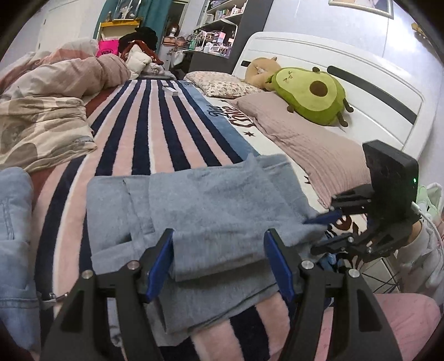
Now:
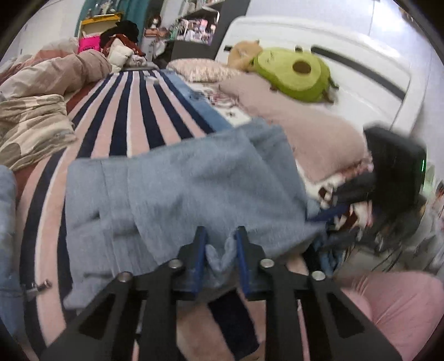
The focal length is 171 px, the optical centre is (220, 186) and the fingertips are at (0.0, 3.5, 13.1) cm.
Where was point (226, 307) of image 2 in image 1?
[245, 323]
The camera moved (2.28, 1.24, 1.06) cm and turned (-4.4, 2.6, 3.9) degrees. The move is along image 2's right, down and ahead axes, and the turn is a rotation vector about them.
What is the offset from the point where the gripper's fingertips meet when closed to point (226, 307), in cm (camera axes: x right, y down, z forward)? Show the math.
Match in image 1: (245, 323)
Lens distortion: too large to triangulate
Estimated depth ≈ 12.7 cm
Right of the camera ≈ 0.5 cm
Down from the camera ≈ 11.0 cm
Offset = (right, down, depth) - fingertips = (0.5, 11.0, 12.7) - (0.0, 3.5, 13.1) = (0.5, 7.5, -0.4) cm
Between the fingers? no
